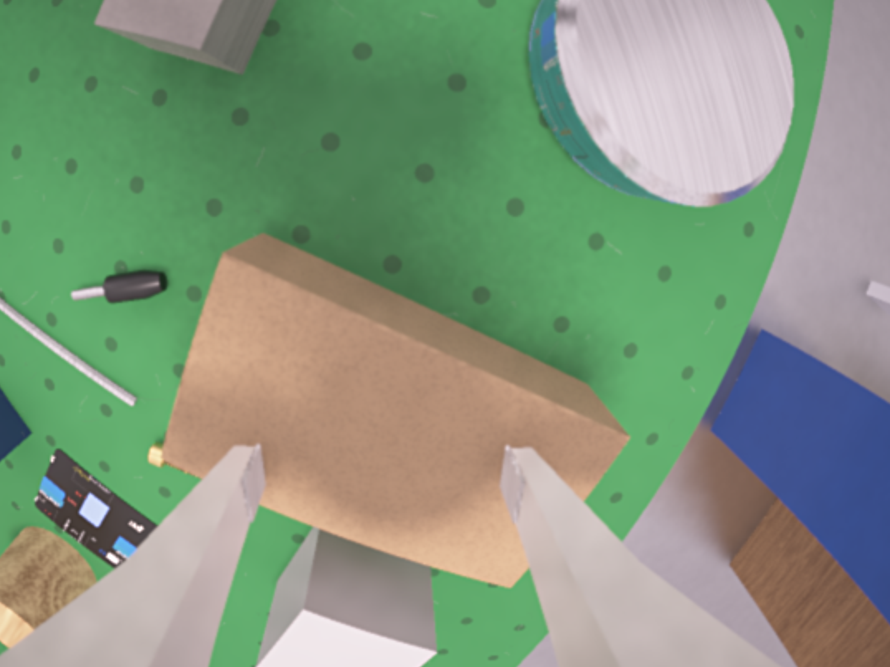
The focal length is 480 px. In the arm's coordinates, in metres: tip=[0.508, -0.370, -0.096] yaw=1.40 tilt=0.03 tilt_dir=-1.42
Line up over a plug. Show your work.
Plug: pixel (126, 287)
Where the gripper would land: (383, 463)
Offset right in the picture ~ -0.088 m
Offset up in the picture ~ 0.044 m
Picture right, in the arm's axes = (cos(yaw), sin(yaw)) = (cos(1.40), sin(1.40)) = (0.170, 0.985)
Picture up, in the arm's axes = (-sin(yaw), cos(yaw)) = (-0.985, 0.170)
Move = offset right * picture right + offset up * picture up = -0.088 * (0.170, 0.985) + 0.044 * (-0.985, 0.170) = (-0.058, -0.079) m
New position = tip + move = (0.508, -0.370) + (-0.058, -0.079) = (0.450, -0.449) m
Distance to move = sqrt((-0.058)**2 + (-0.079)**2) = 0.098 m
Lined up before the move (within 0.02 m)? 0.098 >= 0.02, so no
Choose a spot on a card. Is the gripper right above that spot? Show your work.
Card: pixel (91, 512)
Where the gripper would land: (383, 463)
Offset right in the picture ~ -0.141 m
Offset up in the picture ~ -0.069 m
Picture right, in the arm's axes = (cos(yaw), sin(yaw)) = (cos(1.40), sin(1.40)) = (0.170, 0.985)
Picture up, in the arm's axes = (-sin(yaw), cos(yaw)) = (-0.985, 0.170)
Move = offset right * picture right + offset up * picture up = -0.141 * (0.170, 0.985) + (-0.069) * (-0.985, 0.170) = (0.044, -0.151) m
New position = tip + move = (0.508, -0.370) + (0.044, -0.151) = (0.552, -0.521) m
Distance to move = sqrt(0.044**2 + (-0.151)**2) = 0.157 m
Lined up (within 0.02 m)? 0.157 >= 0.02, so no
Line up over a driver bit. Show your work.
Driver bit: pixel (63, 351)
Where the gripper would land: (383, 463)
Offset right in the picture ~ -0.129 m
Offset up in the picture ~ 0.016 m
Picture right, in the arm's axes = (cos(yaw), sin(yaw)) = (cos(1.40), sin(1.40)) = (0.170, 0.985)
Picture up, in the arm's axes = (-sin(yaw), cos(yaw)) = (-0.985, 0.170)
Move = offset right * picture right + offset up * picture up = -0.129 * (0.170, 0.985) + 0.016 * (-0.985, 0.170) = (-0.038, -0.124) m
New position = tip + move = (0.508, -0.370) + (-0.038, -0.124) = (0.470, -0.494) m
Distance to move = sqrt((-0.038)**2 + (-0.124)**2) = 0.130 m
Lined up before the move (within 0.02 m)? 0.130 >= 0.02, so no
